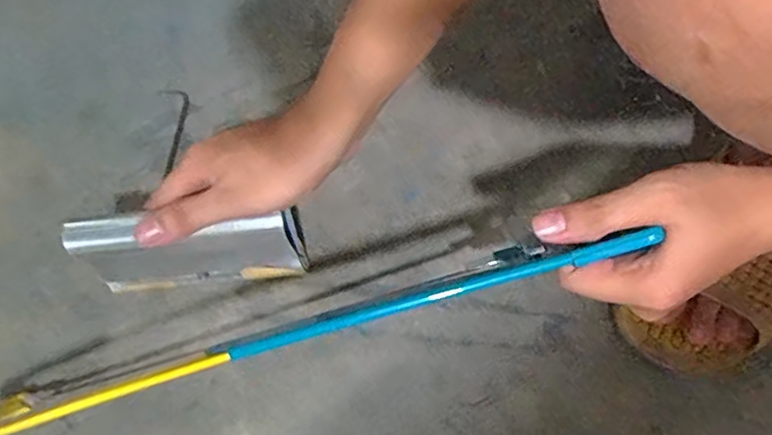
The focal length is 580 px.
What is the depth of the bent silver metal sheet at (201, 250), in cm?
38.8
